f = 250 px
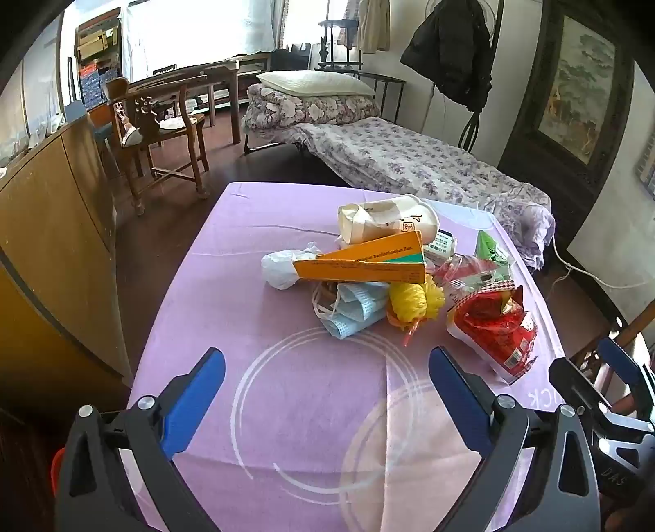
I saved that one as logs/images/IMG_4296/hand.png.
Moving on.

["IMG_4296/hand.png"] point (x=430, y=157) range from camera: 41.5 inches
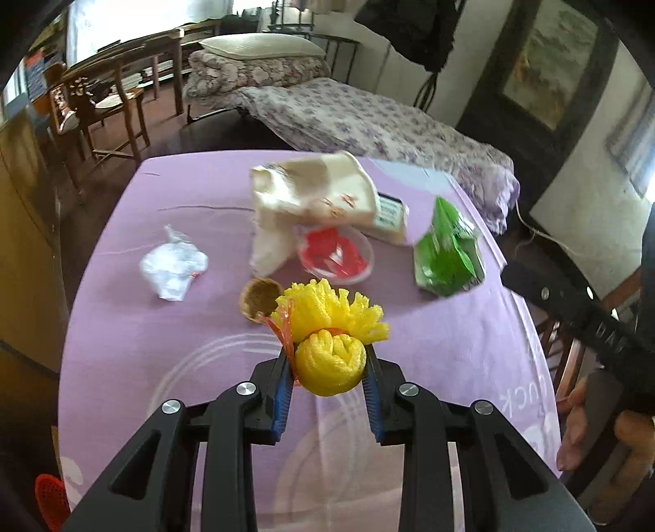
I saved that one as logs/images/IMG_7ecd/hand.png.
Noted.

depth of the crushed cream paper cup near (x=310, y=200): 6.7 inches
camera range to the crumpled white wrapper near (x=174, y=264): 6.1 inches
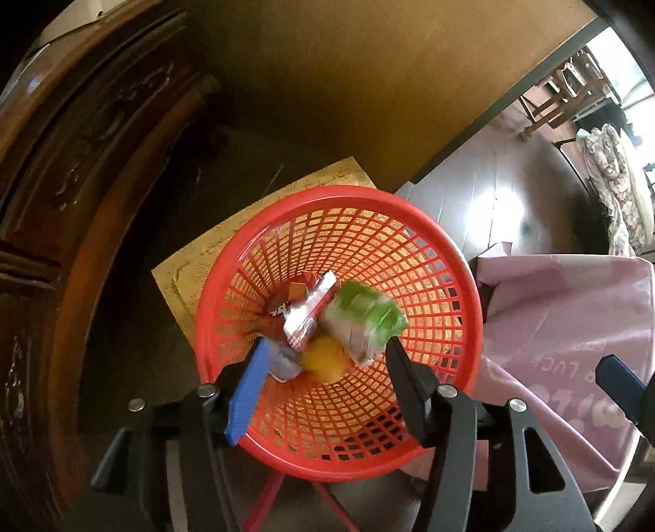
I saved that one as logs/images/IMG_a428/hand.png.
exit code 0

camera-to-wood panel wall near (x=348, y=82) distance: 11.8 inches
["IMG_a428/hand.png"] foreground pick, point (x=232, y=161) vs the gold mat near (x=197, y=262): The gold mat near (x=197, y=262)
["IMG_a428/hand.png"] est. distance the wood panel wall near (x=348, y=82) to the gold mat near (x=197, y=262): 13.7 inches
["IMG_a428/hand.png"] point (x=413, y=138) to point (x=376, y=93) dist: 4.0 inches
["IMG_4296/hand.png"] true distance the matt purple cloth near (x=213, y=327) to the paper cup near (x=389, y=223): 7.4 inches
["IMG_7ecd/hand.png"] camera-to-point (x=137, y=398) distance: 4.7 inches
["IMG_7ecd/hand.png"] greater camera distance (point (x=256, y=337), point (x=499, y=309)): Point (x=499, y=309)
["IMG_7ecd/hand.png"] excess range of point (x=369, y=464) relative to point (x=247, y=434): 2.6 inches
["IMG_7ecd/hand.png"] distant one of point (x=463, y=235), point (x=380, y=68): Point (x=380, y=68)
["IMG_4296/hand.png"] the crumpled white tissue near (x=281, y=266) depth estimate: 9.0 inches
